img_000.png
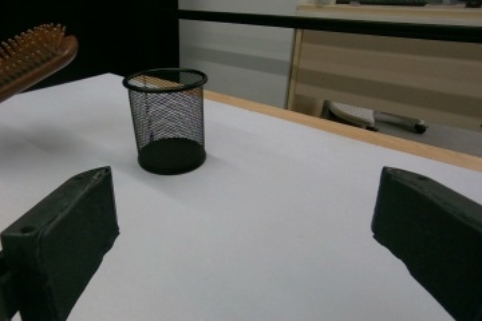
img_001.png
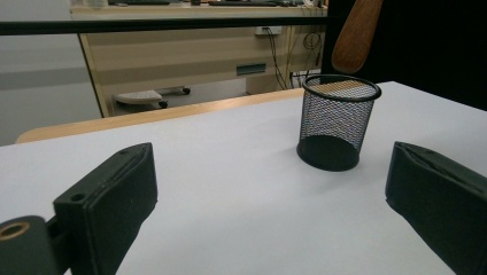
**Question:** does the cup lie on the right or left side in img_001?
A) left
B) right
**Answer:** B

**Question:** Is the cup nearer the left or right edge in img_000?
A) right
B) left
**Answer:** B

